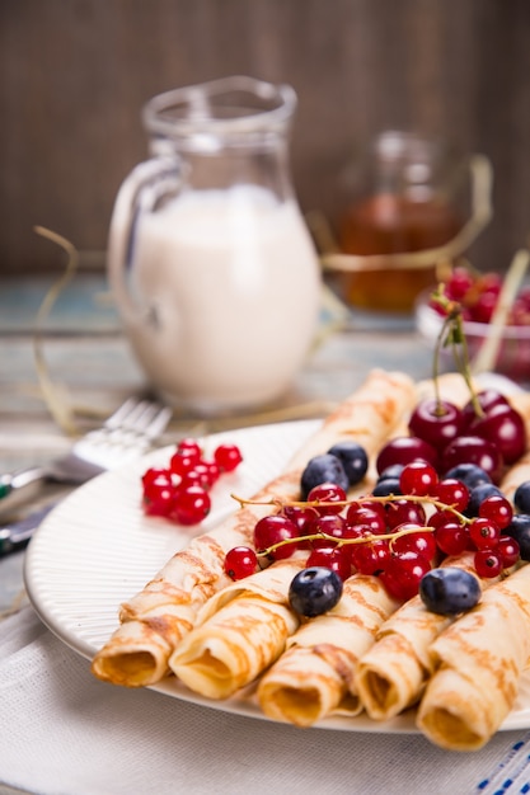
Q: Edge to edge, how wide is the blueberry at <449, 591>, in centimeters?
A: 1.8 cm
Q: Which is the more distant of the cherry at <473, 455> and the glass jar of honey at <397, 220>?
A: the glass jar of honey
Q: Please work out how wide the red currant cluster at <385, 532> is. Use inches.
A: 1.6 in
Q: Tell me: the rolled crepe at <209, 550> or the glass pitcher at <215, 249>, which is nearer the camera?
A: the rolled crepe
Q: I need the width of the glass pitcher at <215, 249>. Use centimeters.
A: 9.2 cm
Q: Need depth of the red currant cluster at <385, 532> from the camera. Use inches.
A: 23.0 in
